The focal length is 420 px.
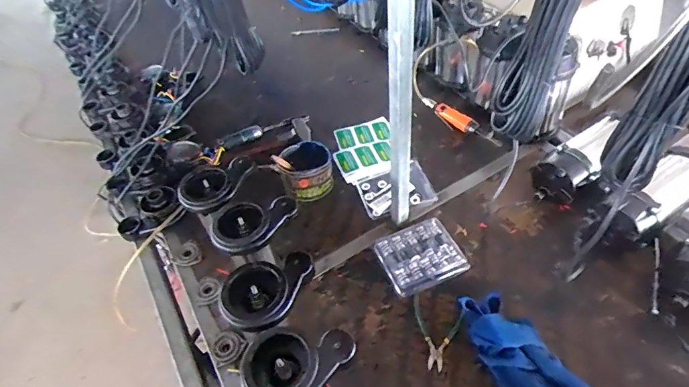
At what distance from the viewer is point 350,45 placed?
59.45 inches

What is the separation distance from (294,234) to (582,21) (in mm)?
1234

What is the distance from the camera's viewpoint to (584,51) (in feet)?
4.712

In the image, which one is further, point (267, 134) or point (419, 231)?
point (267, 134)

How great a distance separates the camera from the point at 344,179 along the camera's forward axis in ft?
3.530

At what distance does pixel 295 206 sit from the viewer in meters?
0.808

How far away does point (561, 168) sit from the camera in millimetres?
905

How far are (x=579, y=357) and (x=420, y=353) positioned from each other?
0.913ft

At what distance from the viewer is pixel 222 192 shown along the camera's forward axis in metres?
0.841

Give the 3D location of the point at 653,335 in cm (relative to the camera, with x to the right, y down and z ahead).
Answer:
(56.7, 26.1, 76.3)

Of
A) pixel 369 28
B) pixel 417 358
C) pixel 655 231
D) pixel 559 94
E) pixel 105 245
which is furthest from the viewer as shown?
pixel 105 245

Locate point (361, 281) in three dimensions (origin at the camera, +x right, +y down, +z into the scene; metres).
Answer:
(0.037, 0.190, 0.898)

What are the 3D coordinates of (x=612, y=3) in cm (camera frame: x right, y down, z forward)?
(94.0, -66.9, 146.1)

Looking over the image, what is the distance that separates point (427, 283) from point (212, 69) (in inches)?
28.11

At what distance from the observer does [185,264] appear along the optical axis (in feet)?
3.134

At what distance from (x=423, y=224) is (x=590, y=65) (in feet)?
3.314

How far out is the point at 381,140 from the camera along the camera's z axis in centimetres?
117.0

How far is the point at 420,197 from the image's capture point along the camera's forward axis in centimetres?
103.5

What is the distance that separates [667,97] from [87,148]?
2.677 metres

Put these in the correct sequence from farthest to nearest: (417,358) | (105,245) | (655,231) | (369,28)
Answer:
1. (105,245)
2. (369,28)
3. (655,231)
4. (417,358)

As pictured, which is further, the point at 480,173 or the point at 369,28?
the point at 369,28

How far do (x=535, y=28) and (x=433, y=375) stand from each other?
1.977ft

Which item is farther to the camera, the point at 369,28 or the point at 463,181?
the point at 369,28
